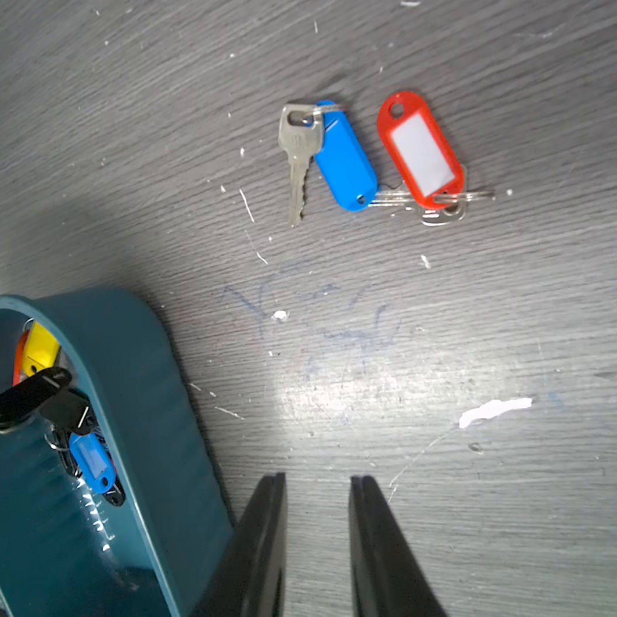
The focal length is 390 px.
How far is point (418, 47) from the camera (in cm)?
16.0
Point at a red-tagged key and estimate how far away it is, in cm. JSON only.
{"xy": [420, 150], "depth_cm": 16.3}
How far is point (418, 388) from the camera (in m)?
0.19
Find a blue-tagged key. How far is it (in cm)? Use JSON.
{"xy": [343, 160], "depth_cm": 17.4}
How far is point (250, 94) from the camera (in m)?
0.19
